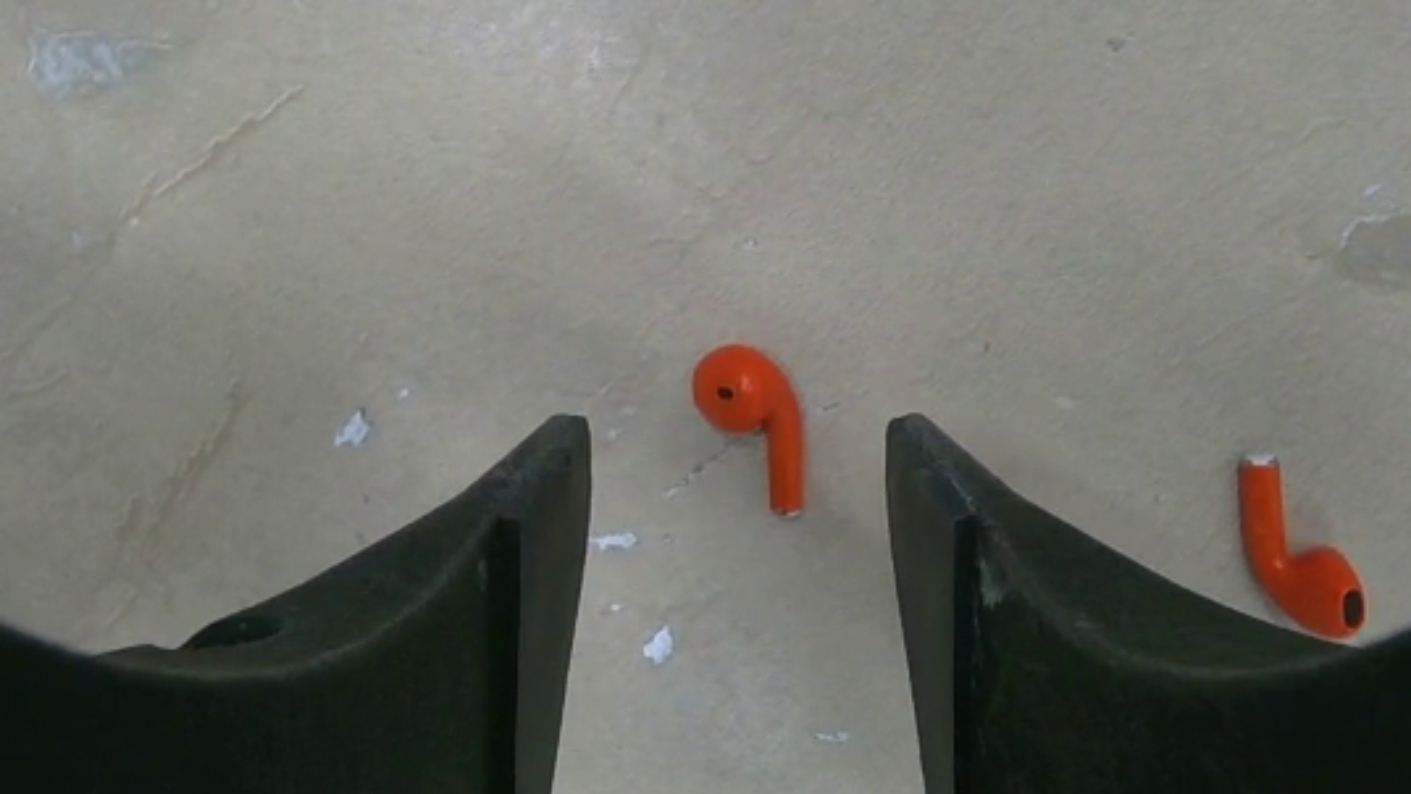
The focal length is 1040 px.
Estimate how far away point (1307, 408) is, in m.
0.18
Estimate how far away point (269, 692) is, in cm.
4.9
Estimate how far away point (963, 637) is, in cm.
9.5
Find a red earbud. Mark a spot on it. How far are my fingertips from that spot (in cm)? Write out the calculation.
Where the fingertips would meet: at (737, 436), depth ≈ 15.0 cm
Red earbud: at (742, 393), depth ≈ 17.9 cm
Ahead = object depth − fingertip depth = 17.9 − 15.0 = 2.9 cm
Right of the fingertips ≈ 0.1 cm
Down from the fingertips ≈ -0.4 cm
Total distance = √(ahead² + right² + down²) = √(2.9² + 0.1² + (-0.4)²) = 2.9 cm
